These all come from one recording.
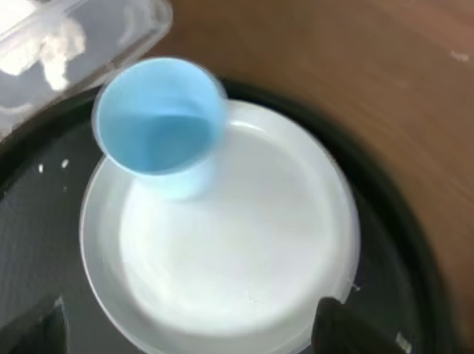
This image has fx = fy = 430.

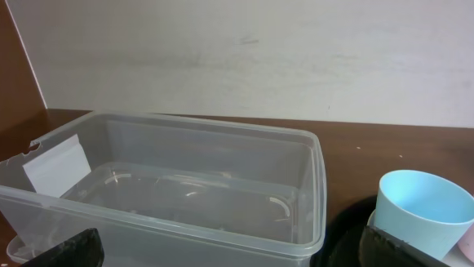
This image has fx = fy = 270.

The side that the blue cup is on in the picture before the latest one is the left.
